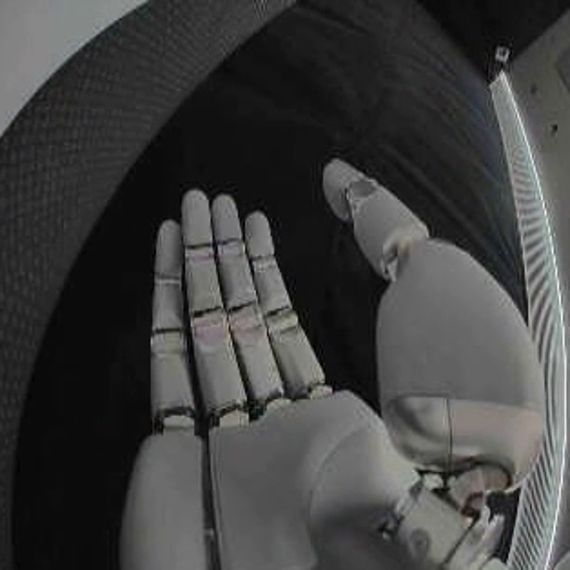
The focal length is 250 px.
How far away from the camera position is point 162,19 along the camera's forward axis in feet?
0.551

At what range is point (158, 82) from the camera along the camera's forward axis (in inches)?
8.96

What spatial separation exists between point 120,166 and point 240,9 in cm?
25.8

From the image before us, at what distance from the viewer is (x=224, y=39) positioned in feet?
0.995

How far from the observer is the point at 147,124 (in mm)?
255

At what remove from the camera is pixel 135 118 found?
0.225m

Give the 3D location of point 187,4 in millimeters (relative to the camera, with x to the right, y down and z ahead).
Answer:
(-117, -229, 184)

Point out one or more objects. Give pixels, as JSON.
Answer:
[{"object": "board", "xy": [68, 0]}]

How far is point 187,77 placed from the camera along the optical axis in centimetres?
27.9

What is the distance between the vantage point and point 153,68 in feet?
0.666

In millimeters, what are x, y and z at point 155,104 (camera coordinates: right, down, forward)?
(-165, -167, 247)

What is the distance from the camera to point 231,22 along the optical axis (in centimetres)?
28.8
